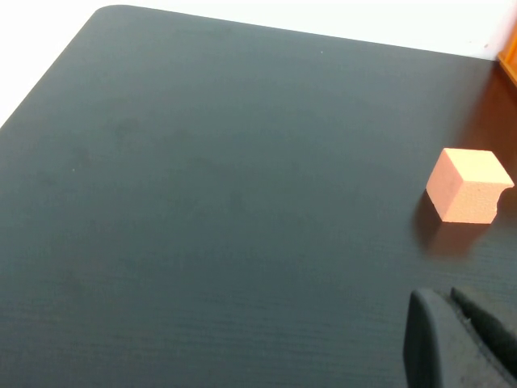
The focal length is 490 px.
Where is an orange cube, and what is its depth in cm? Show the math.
Pixel: (468, 186)
Edge pixels: (428, 183), (505, 189)
Size in the image = sqrt((505 - 428)^2 + (189 - 183)^2) = 77 px
Actual size ≈ 5.1 cm
Depth = focal length * actual size / size in the image = 490 * 5.1 / 77 = 32.5 cm
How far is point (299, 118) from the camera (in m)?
0.415
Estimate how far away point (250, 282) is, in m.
0.274
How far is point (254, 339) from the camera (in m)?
0.247
